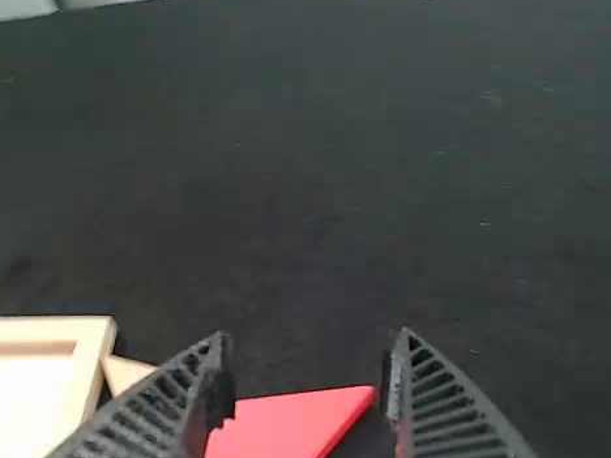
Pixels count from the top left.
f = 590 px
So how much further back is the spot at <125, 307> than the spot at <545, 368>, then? In this image, the spot at <125, 307> is behind the spot at <545, 368> by roughly 1.1 inches.
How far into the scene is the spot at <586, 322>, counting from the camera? The spot at <586, 322> sits 7.9 inches from the camera.
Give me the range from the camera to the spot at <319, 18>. From the viewpoint of this photo, the spot at <319, 18> is 12.7 inches away.
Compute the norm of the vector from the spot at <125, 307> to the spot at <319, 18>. Between the spot at <125, 307> and the spot at <319, 18>, the distance is 7.5 inches.
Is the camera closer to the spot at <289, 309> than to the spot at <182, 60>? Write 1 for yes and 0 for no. 1
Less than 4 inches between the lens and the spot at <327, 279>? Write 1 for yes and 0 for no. 0
